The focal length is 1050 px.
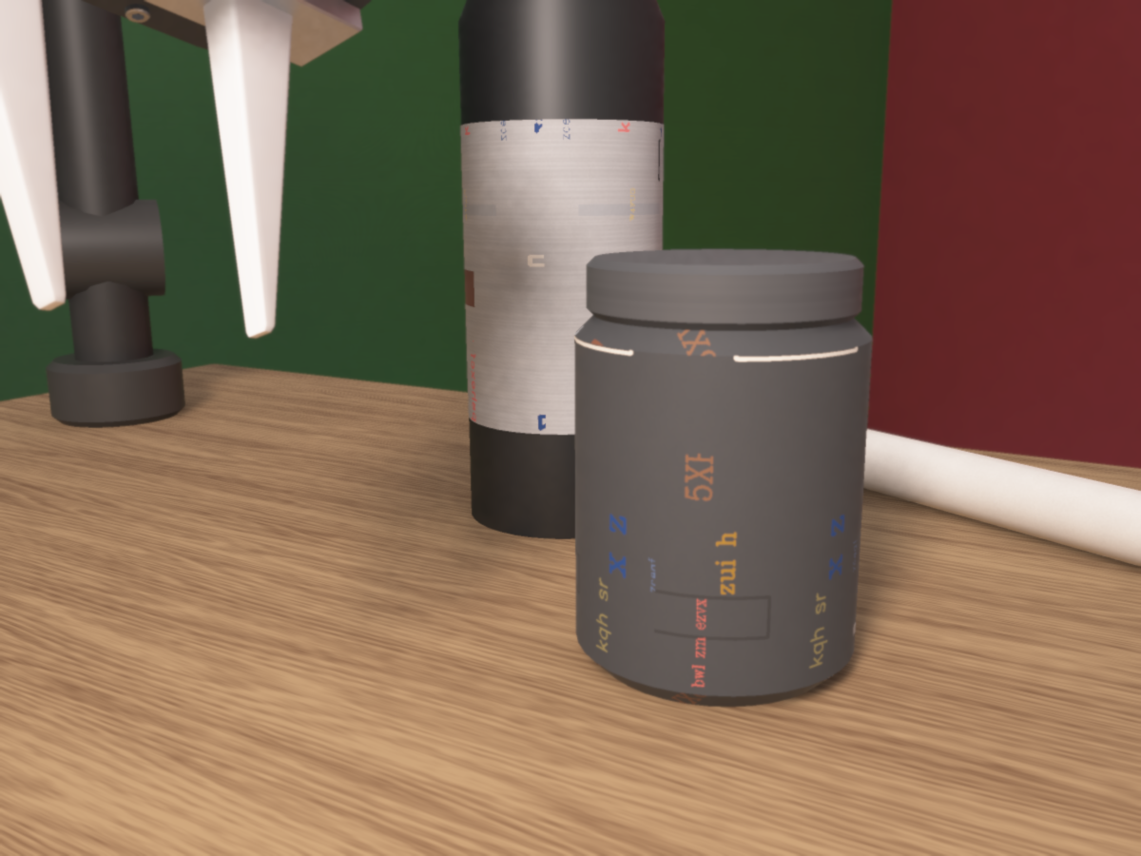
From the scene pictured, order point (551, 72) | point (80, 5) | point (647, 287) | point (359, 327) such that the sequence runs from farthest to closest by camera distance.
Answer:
point (359, 327)
point (80, 5)
point (551, 72)
point (647, 287)

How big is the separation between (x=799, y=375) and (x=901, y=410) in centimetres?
342.5

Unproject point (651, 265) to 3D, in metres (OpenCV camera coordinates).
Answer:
(0.019, -0.038, 0.243)

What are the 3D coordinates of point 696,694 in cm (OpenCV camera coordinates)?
(3.1, 6.5, 25.6)

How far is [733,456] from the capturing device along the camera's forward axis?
0.792ft

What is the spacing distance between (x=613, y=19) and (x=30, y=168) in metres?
0.231

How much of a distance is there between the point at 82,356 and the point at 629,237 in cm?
36.2

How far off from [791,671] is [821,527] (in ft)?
0.120

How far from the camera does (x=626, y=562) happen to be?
0.258 metres

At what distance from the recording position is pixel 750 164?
3174 mm

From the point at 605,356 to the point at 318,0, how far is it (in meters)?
0.101

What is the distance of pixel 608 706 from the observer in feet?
0.862

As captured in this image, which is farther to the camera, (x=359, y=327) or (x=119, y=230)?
(x=359, y=327)

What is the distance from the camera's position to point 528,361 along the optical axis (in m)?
0.376

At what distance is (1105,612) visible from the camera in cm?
31.9

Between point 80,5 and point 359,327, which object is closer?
point 80,5

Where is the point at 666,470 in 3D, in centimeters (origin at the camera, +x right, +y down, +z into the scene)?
(2.3, 1.0, 24.6)

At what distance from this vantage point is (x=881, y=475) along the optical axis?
42.9cm

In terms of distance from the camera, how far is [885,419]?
3.564 m

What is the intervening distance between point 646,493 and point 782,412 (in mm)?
37

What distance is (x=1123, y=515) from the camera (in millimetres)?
349

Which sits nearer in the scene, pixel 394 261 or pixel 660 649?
pixel 660 649

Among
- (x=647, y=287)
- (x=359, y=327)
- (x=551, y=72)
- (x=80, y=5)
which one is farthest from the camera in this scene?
(x=359, y=327)
